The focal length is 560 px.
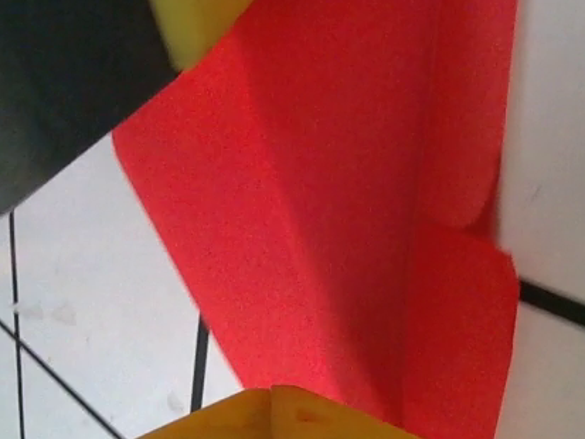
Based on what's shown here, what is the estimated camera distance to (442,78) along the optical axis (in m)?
0.086

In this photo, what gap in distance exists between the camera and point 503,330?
0.291 feet

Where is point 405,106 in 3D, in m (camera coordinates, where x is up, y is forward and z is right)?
(0.018, 0.091, 0.018)

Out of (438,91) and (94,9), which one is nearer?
(94,9)

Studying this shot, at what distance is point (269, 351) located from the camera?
123 mm

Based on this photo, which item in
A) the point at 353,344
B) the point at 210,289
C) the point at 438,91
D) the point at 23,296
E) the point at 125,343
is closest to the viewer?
the point at 438,91

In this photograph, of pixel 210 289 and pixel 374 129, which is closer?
pixel 374 129

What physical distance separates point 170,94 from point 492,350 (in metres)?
0.084

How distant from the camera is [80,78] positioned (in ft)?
0.231

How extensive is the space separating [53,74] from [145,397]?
0.116 m

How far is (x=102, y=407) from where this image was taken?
0.584 feet

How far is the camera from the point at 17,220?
19.0cm

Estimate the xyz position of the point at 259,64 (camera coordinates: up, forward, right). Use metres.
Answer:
(0.030, 0.106, -0.006)

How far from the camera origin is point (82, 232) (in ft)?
0.535

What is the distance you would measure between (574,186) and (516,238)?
0.037ft

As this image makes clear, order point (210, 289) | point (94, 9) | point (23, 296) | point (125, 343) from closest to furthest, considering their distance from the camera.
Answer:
point (94, 9)
point (210, 289)
point (125, 343)
point (23, 296)

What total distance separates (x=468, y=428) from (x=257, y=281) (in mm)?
50

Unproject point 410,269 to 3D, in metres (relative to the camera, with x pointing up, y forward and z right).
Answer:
(-0.009, 0.097, 0.020)

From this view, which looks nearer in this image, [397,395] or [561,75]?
[561,75]

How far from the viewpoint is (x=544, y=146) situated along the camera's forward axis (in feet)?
0.262

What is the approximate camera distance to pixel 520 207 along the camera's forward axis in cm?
8.4

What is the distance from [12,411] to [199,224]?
0.537ft

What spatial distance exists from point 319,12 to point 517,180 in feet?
0.140
